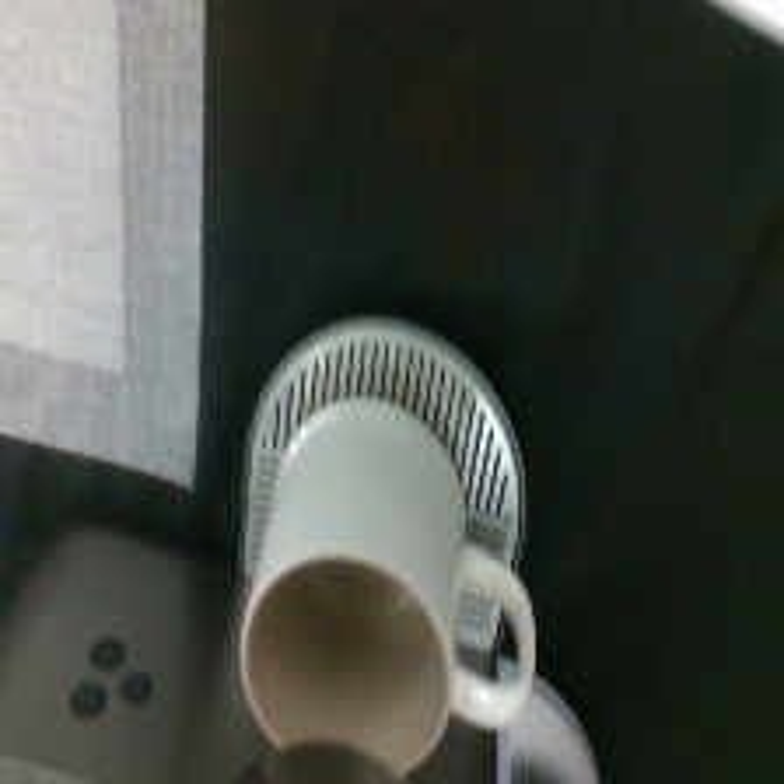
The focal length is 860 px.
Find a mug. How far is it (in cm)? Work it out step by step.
Pixel: (348, 642)
Endpoints: (260, 560), (530, 615)
Size in the image = sqrt((530 - 260)**2 + (615 - 560)**2) = 276 px
True size ~ 13.5 cm
Distance = focal length * true size / size in the image = 860 * 13.5 / 276 = 42.1 cm
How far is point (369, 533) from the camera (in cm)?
36.5
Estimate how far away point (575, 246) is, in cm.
41.8
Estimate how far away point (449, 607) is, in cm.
37.9
